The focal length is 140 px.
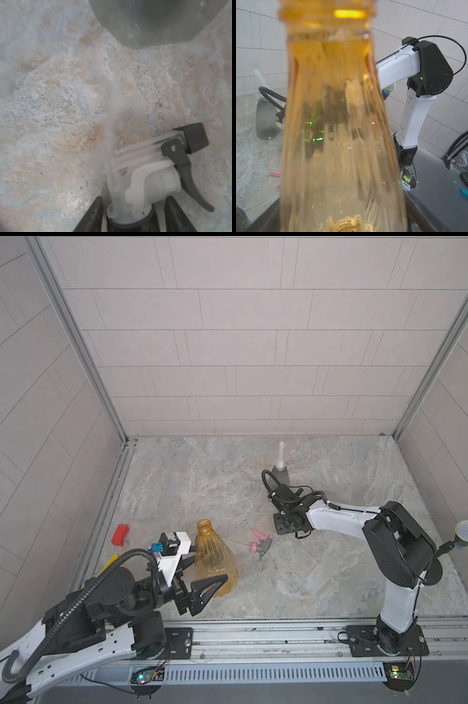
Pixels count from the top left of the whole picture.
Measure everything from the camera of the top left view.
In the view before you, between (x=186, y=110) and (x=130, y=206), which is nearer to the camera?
(x=130, y=206)

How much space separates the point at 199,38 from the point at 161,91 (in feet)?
0.143

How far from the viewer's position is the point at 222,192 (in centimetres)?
9.1

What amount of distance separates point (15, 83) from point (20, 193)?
0.071 m

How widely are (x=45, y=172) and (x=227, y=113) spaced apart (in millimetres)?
135

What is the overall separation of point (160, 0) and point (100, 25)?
0.143 feet

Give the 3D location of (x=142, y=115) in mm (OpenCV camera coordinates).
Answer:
(19, 0, 97)

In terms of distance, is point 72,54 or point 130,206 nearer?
point 130,206

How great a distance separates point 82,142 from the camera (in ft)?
0.332

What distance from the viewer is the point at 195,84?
93 mm

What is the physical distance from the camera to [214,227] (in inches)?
3.58

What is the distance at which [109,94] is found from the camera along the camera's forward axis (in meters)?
0.099

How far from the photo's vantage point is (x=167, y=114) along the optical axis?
9.5 centimetres

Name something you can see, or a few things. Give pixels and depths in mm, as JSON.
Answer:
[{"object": "black-and-white spray nozzle", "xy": [156, 174], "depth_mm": 76}]

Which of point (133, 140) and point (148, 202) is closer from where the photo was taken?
point (148, 202)

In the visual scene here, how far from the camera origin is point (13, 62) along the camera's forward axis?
0.106 m

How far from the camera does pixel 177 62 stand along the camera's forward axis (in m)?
0.094

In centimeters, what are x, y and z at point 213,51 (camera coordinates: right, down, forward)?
(6.9, -4.2, 9.2)
